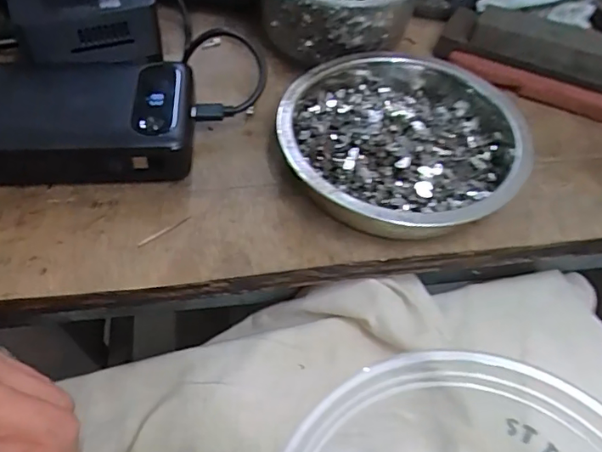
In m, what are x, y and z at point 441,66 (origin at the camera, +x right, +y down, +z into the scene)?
(0.078, -0.089, 0.299)

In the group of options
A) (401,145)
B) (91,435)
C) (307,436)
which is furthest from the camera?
(401,145)

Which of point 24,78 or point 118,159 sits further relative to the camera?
point 24,78

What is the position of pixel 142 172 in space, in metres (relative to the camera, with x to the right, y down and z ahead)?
(-0.080, -0.027, 0.264)

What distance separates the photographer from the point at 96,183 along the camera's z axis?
26.4cm

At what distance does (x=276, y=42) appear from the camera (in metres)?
0.326

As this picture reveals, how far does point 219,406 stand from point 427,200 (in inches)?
5.10

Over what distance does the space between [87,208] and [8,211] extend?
0.036 meters

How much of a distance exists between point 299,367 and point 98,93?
17.3 cm

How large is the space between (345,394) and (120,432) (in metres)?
0.101

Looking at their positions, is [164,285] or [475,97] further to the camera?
[475,97]

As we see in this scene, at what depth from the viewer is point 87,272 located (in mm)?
236

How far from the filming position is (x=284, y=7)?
30.0 cm

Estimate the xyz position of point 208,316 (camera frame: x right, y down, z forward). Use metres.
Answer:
(-0.054, 0.052, 0.305)

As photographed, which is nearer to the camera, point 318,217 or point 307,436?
point 307,436

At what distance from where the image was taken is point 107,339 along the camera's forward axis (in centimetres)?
29.7

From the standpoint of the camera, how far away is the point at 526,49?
30.9cm

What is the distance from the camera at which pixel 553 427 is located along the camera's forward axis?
0.787 feet

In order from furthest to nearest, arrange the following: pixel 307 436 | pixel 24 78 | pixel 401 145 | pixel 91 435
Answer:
1. pixel 24 78
2. pixel 401 145
3. pixel 91 435
4. pixel 307 436

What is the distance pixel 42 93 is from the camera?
27.5 cm

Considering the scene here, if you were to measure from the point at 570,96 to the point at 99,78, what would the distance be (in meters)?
0.268

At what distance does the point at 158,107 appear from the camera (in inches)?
10.63

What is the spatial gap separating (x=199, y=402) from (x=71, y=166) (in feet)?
0.423
